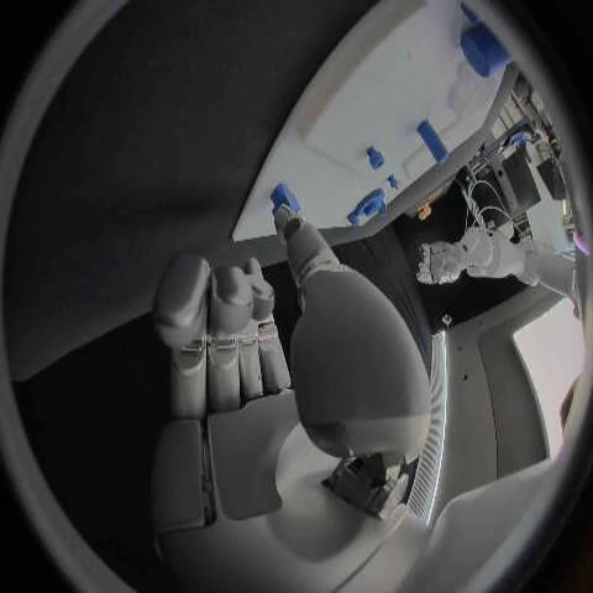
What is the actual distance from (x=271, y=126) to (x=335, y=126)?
1.66 inches

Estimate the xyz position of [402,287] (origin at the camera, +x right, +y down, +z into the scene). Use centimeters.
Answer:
(134.2, -8.6, 177.1)

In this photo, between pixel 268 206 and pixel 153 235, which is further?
pixel 268 206

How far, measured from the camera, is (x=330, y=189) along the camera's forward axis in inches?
7.21

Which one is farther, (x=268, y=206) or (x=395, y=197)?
(x=395, y=197)

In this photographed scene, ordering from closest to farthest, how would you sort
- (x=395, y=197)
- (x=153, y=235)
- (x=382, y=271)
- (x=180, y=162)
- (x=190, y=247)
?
(x=180, y=162) → (x=153, y=235) → (x=190, y=247) → (x=395, y=197) → (x=382, y=271)

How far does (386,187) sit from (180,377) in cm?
35.6

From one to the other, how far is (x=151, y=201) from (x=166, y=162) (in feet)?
0.088

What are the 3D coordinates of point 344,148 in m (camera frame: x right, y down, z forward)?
(0.041, -0.094, 0.109)

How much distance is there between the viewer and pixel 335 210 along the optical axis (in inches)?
9.75

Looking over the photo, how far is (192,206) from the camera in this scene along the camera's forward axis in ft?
0.357

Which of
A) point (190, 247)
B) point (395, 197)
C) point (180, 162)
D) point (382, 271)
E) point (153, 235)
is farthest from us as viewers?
point (382, 271)

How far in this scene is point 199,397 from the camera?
7.9 cm

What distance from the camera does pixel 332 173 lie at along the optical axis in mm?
155

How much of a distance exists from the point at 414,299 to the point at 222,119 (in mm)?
2635

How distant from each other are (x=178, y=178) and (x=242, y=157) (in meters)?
0.045

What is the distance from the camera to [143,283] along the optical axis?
0.457ft

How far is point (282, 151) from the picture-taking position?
0.105m

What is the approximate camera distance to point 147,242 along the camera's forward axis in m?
0.104

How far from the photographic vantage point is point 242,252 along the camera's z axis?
0.228 m

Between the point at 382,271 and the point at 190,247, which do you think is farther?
the point at 382,271

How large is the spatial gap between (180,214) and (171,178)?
0.105ft

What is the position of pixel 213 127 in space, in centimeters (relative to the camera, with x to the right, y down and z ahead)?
(-4.4, -7.6, 6.9)
